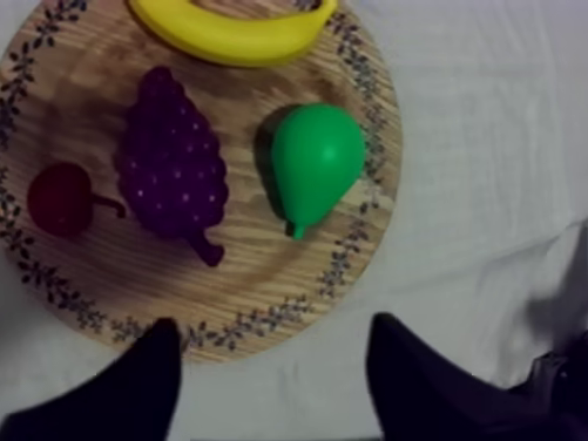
### Locate the round wooden board with one point.
(234, 270)

### Give the depth of the spot at pixel (464, 244) relative to the camera.
About 40.3 centimeters.

### Estimate how far from the lens the spot at pixel (406, 296) is.
About 39.2 centimeters from the camera.

### depth from camera for the green pear
It's 28.9 centimeters away.

### What's the z-distance of the yellow banana at pixel (234, 31) from the camera?
I'd say 28.6 centimeters.

